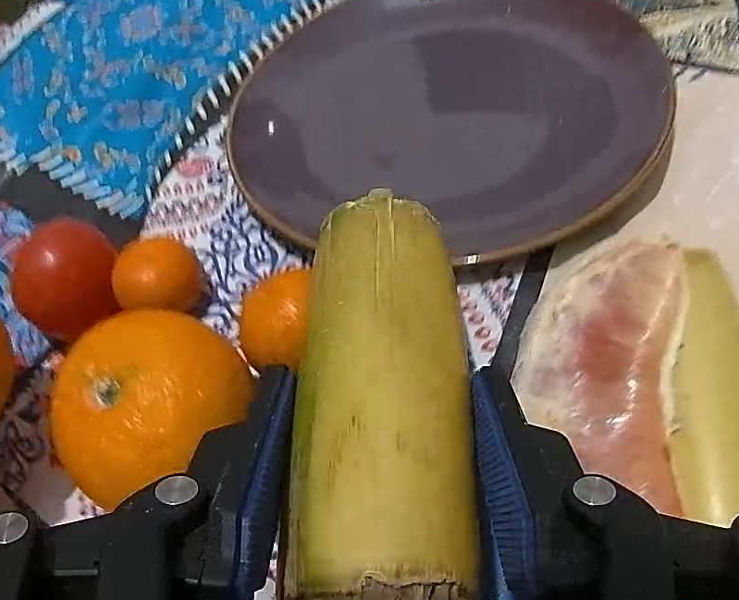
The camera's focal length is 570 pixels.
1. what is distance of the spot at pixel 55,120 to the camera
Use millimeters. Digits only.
310
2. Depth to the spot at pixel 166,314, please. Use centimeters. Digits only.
15.7
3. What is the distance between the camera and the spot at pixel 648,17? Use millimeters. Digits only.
266
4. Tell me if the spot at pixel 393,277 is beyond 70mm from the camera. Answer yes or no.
Yes
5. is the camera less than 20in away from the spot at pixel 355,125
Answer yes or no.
Yes
